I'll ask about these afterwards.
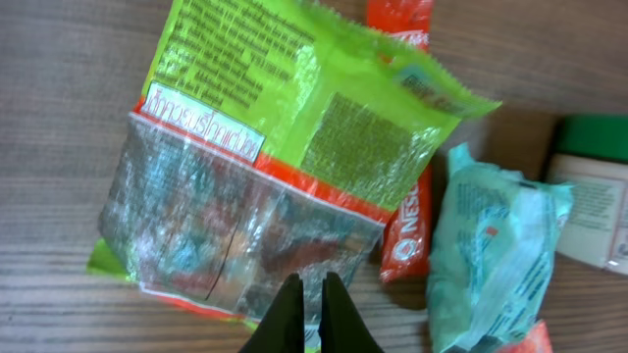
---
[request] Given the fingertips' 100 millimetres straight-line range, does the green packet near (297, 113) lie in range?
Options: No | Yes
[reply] Yes
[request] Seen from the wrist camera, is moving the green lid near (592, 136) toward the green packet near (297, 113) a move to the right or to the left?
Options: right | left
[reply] left
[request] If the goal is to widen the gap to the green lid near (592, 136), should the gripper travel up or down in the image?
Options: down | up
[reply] down
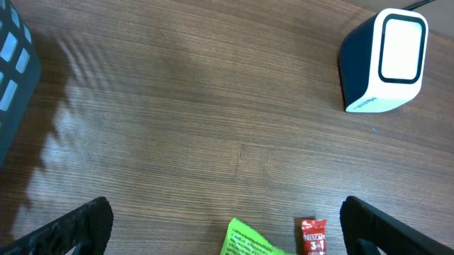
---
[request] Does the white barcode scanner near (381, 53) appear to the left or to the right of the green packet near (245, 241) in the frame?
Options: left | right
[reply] right
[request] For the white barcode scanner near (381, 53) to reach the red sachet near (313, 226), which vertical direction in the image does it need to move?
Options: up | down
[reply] down
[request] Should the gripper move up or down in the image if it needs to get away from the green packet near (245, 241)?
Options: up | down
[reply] up
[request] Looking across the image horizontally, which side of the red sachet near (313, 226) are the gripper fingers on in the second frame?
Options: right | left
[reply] left
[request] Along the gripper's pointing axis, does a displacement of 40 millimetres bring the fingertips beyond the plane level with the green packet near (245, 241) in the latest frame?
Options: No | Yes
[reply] No
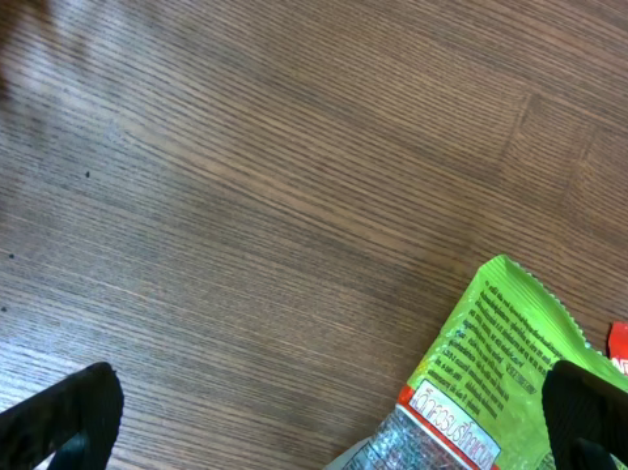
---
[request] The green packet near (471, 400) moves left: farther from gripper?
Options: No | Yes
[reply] No
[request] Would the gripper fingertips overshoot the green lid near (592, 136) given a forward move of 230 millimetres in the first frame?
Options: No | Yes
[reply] Yes
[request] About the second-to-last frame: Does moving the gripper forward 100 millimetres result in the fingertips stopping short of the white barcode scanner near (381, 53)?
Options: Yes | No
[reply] Yes
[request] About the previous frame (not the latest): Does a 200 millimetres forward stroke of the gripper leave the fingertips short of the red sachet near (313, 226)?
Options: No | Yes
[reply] No
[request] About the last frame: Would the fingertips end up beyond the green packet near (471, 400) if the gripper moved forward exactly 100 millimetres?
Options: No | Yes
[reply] Yes
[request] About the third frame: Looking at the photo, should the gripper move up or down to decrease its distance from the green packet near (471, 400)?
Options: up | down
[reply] down
